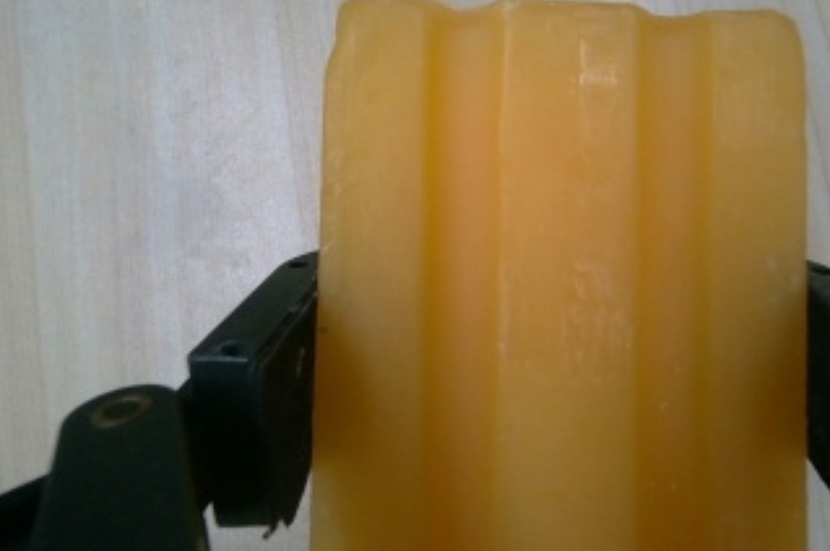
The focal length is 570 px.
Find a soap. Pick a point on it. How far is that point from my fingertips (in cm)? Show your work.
Where the fingertips would meet: pixel (538, 271), depth ≈ 11.2 cm
Soap: pixel (560, 362), depth ≈ 7.3 cm
Ahead = object depth − fingertip depth = 7.3 − 11.2 = -3.9 cm
Right of the fingertips ≈ 0.0 cm
Down from the fingertips ≈ 0.9 cm
Distance = √(ahead² + right² + down²) = √((-3.9)² + 0.0² + 0.9²) = 4.0 cm
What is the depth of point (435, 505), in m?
0.074
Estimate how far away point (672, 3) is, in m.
0.190
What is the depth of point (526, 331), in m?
0.073
